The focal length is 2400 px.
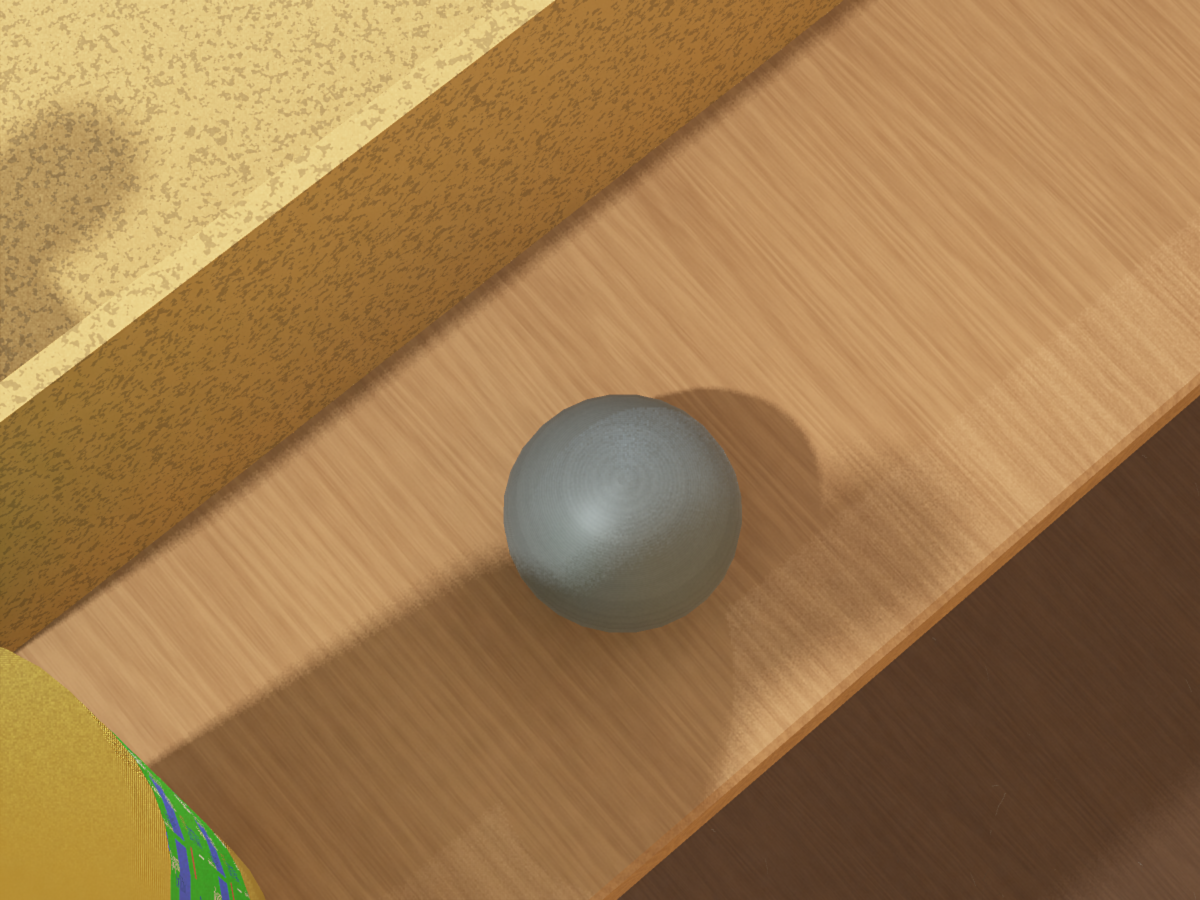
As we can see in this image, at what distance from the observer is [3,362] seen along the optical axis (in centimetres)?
60.8

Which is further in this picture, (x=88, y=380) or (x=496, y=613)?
(x=496, y=613)

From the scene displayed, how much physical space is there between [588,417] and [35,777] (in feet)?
0.69

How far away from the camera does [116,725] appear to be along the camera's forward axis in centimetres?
58.3

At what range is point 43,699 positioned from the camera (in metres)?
0.39

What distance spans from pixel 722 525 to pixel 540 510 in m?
0.04

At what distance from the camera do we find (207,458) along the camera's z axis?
1.896 feet

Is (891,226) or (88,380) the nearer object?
(88,380)

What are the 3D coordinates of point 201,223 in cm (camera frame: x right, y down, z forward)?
(-10.3, -5.8, 62.0)

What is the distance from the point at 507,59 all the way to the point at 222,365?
0.310ft

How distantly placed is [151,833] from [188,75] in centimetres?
27.9

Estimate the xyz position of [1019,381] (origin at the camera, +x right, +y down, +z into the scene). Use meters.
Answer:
(0.107, -0.017, 0.610)

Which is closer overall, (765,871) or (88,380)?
(88,380)

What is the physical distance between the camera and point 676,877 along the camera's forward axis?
3.954 feet

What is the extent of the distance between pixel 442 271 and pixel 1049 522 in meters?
0.17

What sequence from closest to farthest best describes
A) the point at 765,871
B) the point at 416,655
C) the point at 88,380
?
1. the point at 88,380
2. the point at 416,655
3. the point at 765,871

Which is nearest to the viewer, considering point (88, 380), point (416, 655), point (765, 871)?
point (88, 380)

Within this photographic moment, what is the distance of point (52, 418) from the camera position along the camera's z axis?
497 millimetres

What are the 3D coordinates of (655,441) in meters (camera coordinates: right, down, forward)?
(0.013, -0.002, 0.549)

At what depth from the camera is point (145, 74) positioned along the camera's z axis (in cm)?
63.2

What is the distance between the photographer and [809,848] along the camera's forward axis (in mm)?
1210

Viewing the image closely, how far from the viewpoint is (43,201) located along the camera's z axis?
24.47 inches

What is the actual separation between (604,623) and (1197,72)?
225 millimetres
